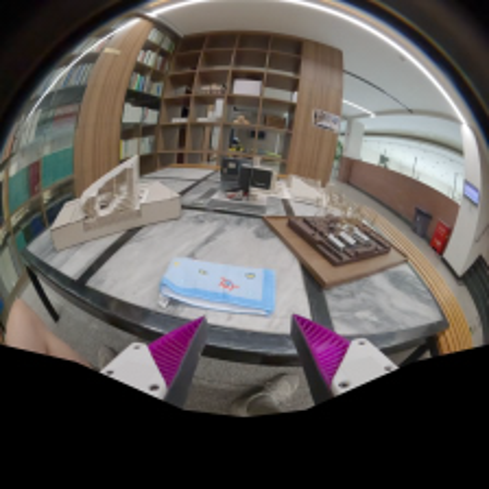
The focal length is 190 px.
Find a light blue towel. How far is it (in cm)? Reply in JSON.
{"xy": [201, 284], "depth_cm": 39.9}
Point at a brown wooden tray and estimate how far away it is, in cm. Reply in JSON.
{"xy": [328, 276], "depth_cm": 49.7}
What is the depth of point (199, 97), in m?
2.331
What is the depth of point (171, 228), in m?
0.647
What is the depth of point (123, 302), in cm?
33.3
